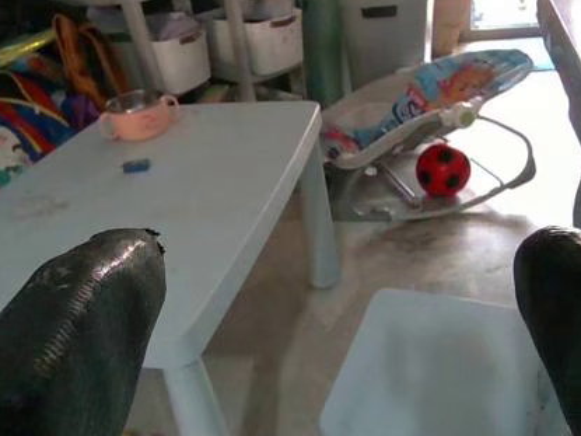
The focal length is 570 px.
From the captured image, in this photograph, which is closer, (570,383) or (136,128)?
(570,383)

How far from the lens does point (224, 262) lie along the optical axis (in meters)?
0.72

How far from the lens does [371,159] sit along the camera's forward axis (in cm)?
142.5

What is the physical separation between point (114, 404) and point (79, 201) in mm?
900

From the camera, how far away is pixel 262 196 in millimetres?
861

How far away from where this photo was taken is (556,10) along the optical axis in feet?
1.75

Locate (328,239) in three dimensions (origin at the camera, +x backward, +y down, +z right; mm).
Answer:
(-1289, 48, 86)

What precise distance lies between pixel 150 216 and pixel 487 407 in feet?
1.75

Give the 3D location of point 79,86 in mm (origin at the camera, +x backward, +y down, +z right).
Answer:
(-1356, -313, -502)

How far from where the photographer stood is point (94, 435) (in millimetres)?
73

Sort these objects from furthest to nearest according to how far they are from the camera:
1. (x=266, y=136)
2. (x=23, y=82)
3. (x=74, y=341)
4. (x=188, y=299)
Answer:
(x=23, y=82), (x=266, y=136), (x=188, y=299), (x=74, y=341)

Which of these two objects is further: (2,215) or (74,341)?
(2,215)

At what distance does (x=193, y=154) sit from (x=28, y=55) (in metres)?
0.60

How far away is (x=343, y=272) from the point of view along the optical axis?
4.591 feet

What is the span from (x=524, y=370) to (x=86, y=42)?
4.062 feet

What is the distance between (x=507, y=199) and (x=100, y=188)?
1.14 meters

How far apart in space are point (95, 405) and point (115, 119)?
1.08 metres

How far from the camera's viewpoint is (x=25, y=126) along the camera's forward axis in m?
1.24

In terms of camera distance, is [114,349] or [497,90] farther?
[497,90]

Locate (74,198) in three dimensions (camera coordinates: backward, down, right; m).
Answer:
(-0.933, -0.032, -0.352)

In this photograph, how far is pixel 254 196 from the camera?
864 millimetres

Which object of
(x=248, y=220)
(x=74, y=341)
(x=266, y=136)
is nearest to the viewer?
(x=74, y=341)

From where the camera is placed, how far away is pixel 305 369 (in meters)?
1.15
